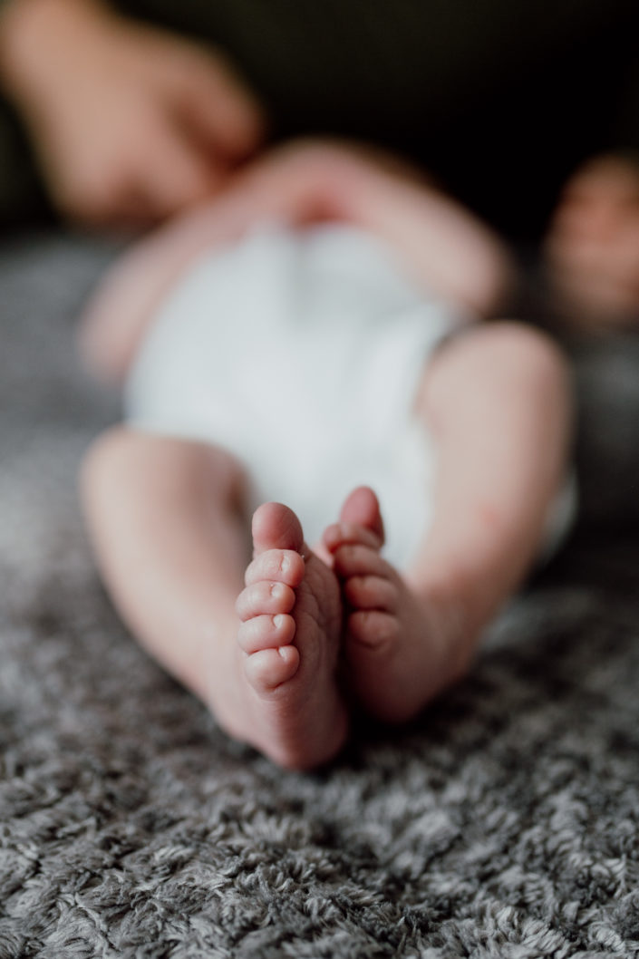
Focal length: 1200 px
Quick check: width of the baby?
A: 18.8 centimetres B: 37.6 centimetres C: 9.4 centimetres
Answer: A
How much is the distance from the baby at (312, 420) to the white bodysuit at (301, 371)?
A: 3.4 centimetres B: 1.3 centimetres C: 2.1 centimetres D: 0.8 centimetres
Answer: A
